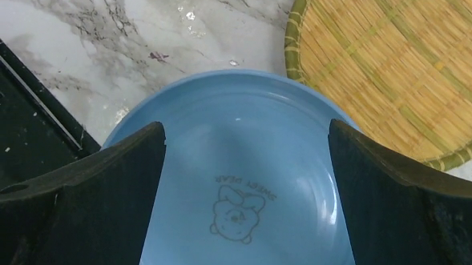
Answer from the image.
### With 12 o'clock as straight ahead, which is closer to the direction of the woven bamboo plate at 399,33 for a viewer in front of the camera looking back at it: 3 o'clock or 9 o'clock?
(A) 9 o'clock
(B) 3 o'clock
(A)

### If this photo were cropped to just its left half, would most of the woven bamboo plate at 399,33 survive the crop?
(A) yes
(B) no
(B)

